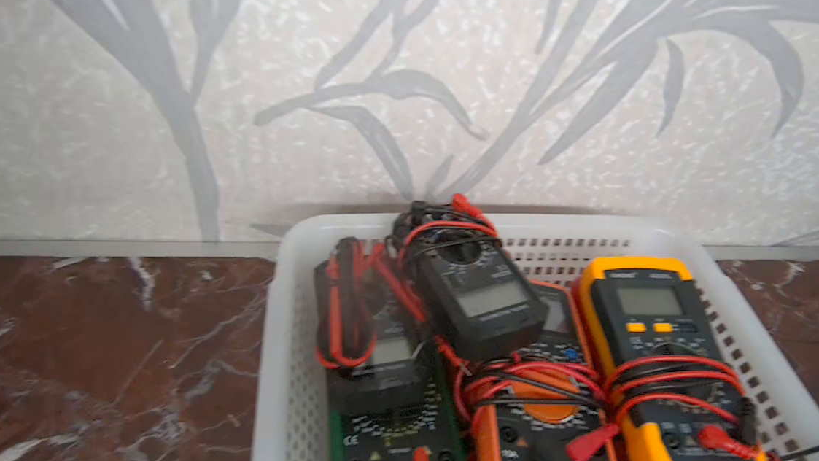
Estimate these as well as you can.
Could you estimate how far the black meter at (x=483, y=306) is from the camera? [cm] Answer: Around 30.3 cm
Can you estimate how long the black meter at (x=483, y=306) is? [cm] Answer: Around 11.6 cm
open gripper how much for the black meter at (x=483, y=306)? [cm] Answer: Around 6.7 cm
